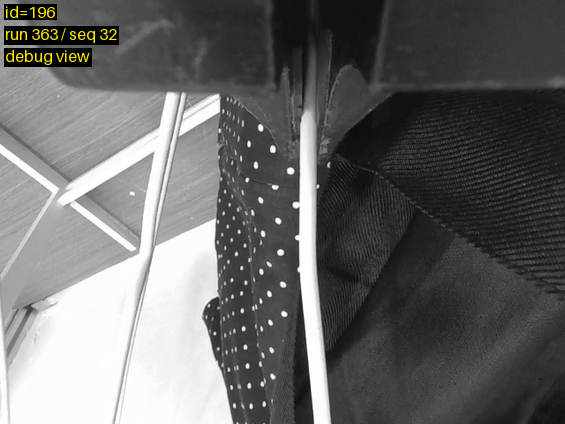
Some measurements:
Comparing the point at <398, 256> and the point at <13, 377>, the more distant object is the point at <13, 377>.
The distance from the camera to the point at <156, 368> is 0.523m.
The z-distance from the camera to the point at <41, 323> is 0.746m.
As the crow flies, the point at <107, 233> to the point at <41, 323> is 0.267m.
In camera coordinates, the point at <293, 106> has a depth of 0.093m.
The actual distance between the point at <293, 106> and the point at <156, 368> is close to 0.521m.
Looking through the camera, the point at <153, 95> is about 0.484m away.
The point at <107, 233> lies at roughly 0.641m from the camera.
